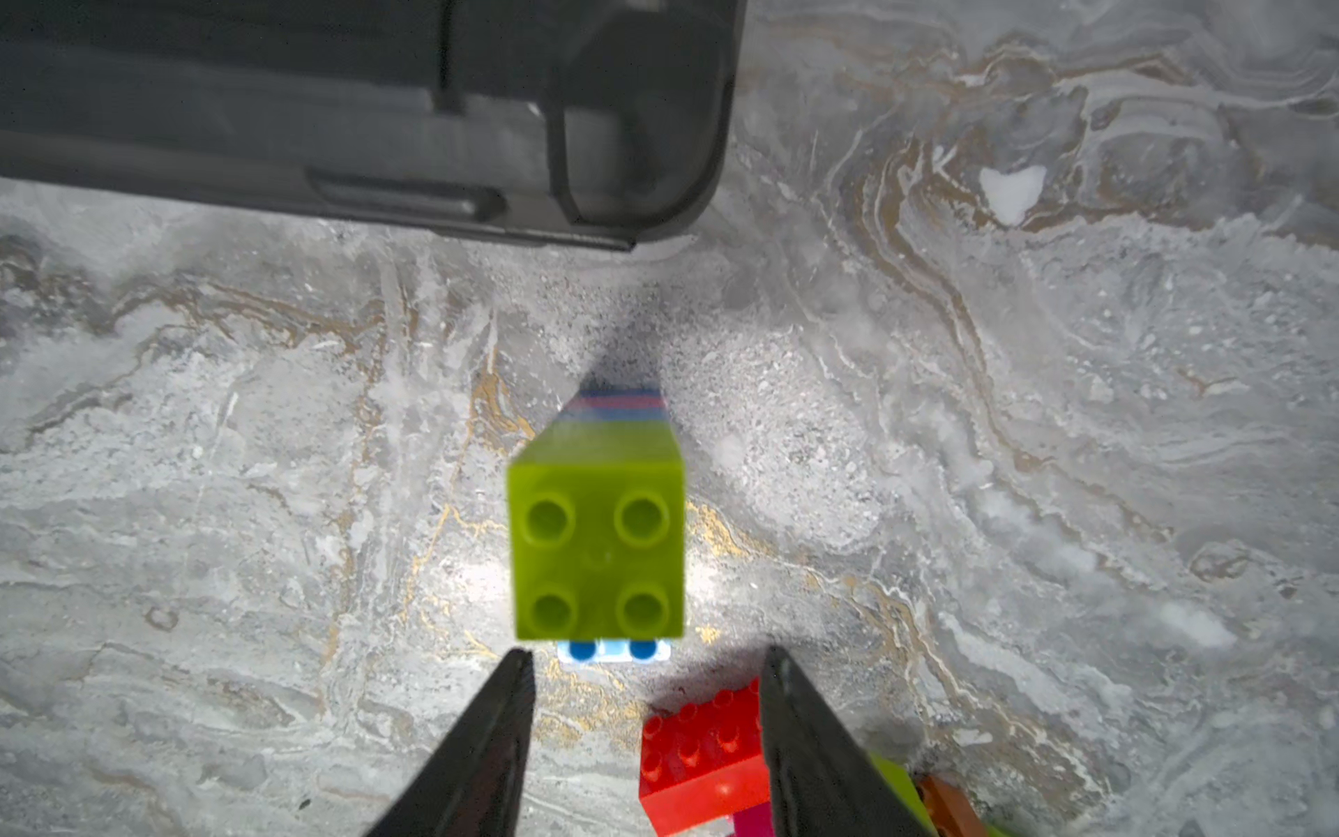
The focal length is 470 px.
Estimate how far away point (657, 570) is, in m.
0.082
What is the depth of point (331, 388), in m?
0.180
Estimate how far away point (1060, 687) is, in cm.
19.4
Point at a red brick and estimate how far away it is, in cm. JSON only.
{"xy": [704, 752], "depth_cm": 17.8}
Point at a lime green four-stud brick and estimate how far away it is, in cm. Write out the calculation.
Pixel: (597, 552)
Edge pixels: (510, 528), (683, 528)
Size in pixels = 683 − 510 = 173 px
Real size ≈ 3.0 cm
Depth = focal length × real size / size in pixels = 470 × 3.0 / 173 = 8.2 cm
